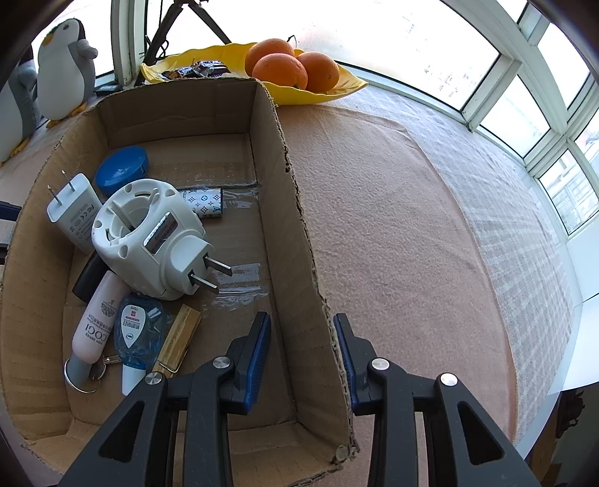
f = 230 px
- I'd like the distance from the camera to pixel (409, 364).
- 5.5 in
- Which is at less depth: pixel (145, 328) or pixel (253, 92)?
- pixel (145, 328)
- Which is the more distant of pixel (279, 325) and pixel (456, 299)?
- pixel (456, 299)
